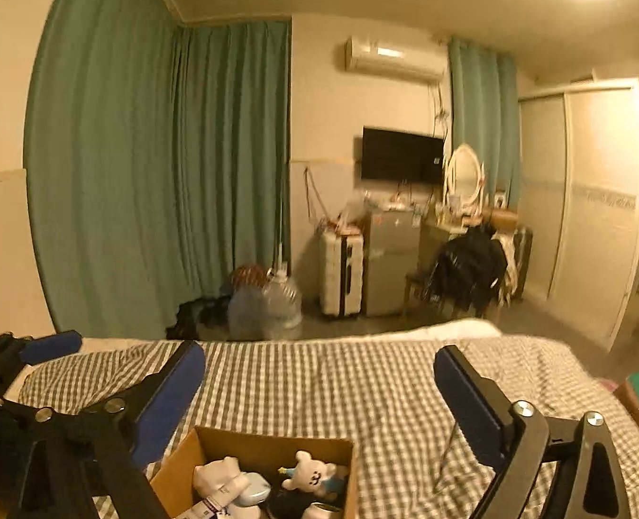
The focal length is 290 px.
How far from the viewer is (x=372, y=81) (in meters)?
2.103

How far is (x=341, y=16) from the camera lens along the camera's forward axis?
190.7cm

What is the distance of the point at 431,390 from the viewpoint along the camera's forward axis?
0.509 m

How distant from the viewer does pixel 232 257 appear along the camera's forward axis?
2408 mm

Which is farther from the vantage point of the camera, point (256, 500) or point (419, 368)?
point (419, 368)

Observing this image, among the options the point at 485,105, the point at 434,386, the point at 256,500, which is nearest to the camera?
the point at 256,500

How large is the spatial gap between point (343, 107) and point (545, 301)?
2.493 meters

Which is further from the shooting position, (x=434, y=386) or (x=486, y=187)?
(x=486, y=187)

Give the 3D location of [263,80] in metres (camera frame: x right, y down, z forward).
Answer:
(-0.457, -1.457, 2.030)

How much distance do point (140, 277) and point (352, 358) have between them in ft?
4.608

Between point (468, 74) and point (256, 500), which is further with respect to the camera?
point (468, 74)

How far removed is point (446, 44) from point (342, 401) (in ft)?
9.895

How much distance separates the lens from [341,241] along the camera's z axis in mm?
1962

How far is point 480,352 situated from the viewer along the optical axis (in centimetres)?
61.0

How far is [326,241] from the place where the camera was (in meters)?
1.982

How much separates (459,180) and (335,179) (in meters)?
1.120

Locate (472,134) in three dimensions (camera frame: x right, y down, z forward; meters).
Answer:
(1.409, -1.152, 2.254)

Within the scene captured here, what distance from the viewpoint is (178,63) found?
69.88 inches

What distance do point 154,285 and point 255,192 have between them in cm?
110.7

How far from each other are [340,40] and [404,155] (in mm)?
1156

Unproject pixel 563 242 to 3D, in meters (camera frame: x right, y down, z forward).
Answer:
(2.137, -0.152, 1.895)

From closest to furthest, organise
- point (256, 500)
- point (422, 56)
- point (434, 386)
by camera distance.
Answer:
point (256, 500) → point (434, 386) → point (422, 56)

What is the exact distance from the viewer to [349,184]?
2.293 m
